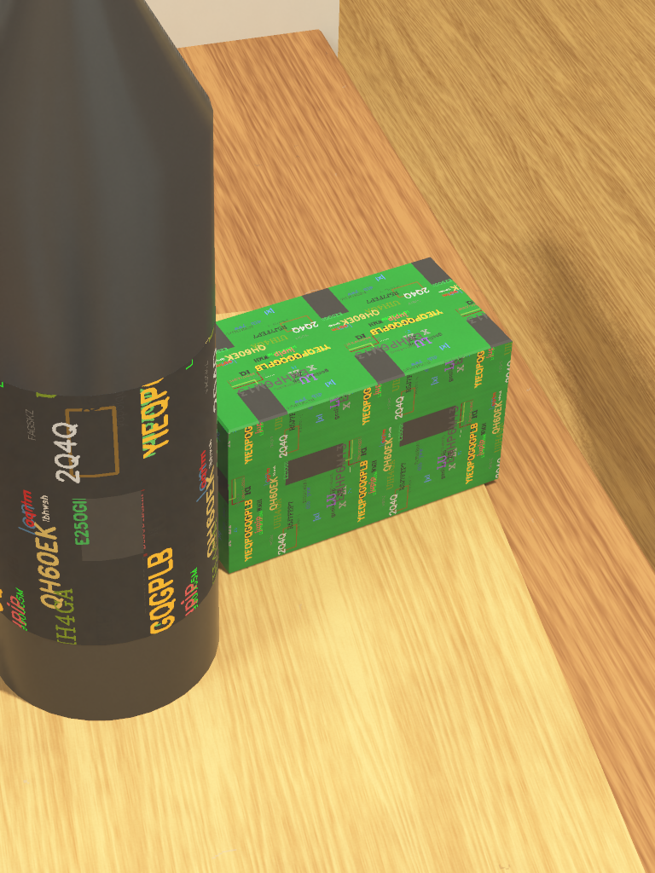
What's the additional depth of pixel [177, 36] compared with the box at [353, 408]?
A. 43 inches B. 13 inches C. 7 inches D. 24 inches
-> B.
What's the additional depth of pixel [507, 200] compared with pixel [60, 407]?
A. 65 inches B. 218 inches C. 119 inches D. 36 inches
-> A.
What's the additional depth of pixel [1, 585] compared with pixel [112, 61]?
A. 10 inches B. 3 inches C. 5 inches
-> C.
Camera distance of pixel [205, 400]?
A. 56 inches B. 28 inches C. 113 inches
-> B.
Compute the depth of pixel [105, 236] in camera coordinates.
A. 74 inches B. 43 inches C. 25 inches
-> C.
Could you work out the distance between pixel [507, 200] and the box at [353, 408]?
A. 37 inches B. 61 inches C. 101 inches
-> B.
